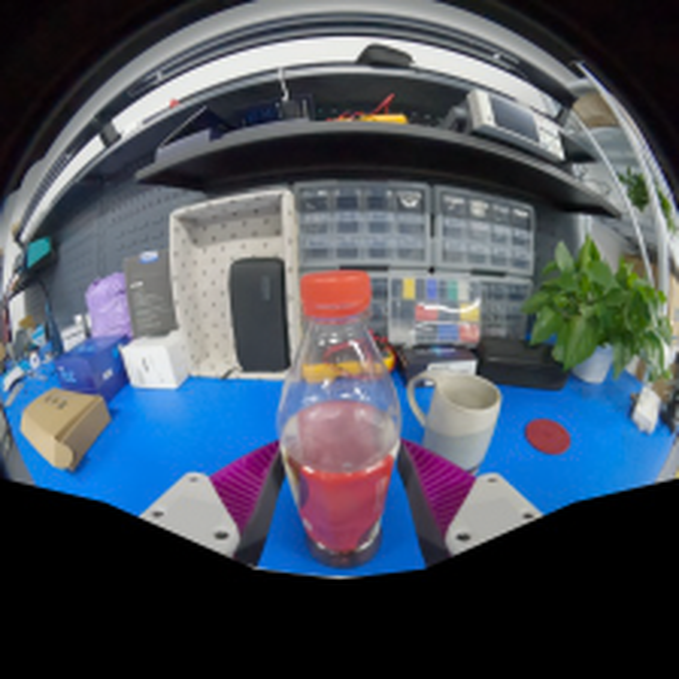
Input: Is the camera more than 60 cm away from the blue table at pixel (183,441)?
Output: no
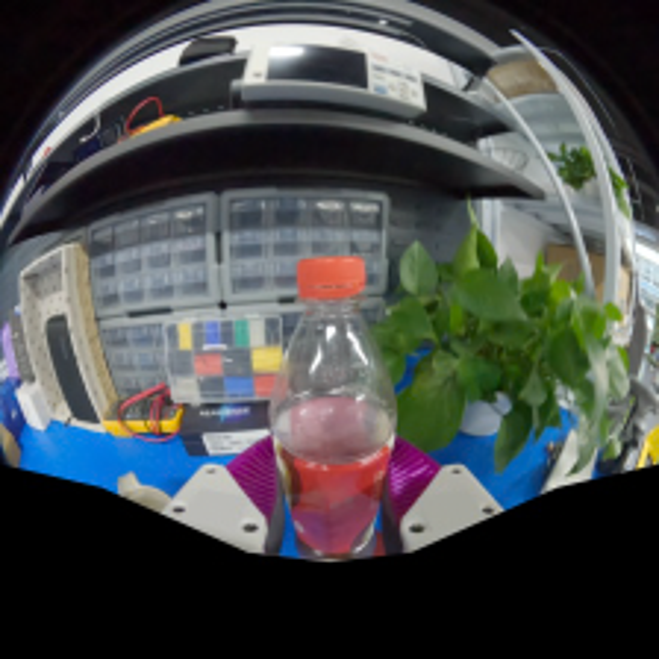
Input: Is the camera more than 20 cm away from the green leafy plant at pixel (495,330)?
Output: yes
